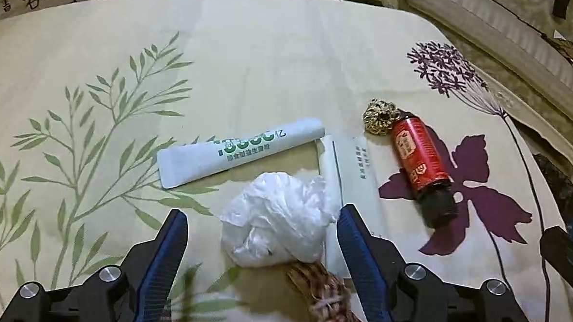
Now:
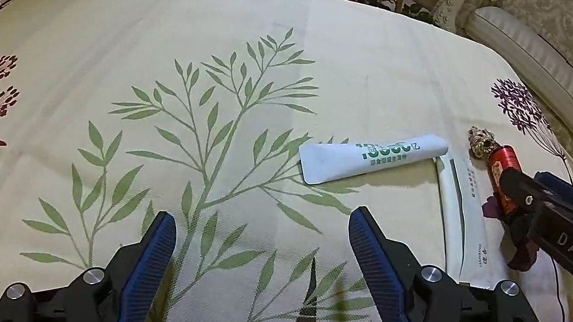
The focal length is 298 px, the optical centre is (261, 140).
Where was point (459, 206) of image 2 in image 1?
[339, 191]
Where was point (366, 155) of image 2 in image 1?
[222, 152]
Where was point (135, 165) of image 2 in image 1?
[25, 190]
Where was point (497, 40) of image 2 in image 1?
[441, 6]
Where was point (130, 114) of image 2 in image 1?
[26, 145]
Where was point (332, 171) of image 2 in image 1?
[189, 173]
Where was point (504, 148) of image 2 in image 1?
[407, 119]
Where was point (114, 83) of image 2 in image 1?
[16, 118]
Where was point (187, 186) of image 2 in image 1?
[62, 203]
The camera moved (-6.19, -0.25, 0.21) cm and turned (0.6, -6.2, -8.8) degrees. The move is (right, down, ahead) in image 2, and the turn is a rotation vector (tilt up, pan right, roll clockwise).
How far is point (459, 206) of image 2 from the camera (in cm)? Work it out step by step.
Same point in image 1: (339, 191)
Lens distortion: too large to triangulate
Depth by eye ≈ 14.5 cm
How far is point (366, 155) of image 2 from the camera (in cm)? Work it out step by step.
Same point in image 1: (222, 152)
Lens distortion: small
With the camera's turn undone = (222, 152) rotated by (-0.6, 6.2, 8.8) degrees = (253, 151)
Parallax in x = 253 - 366 = -113 px
Pixels from centre = 253 - 261 = -8 px
Depth = (focal length × move right - pixels from centre × move ahead) / parallax = (298 × (-6.19) - (-8) × 0.21) / (-113) = (-1844.62 - (-1.68)) / (-113) = -1842.94 / (-113) = 16.3 cm
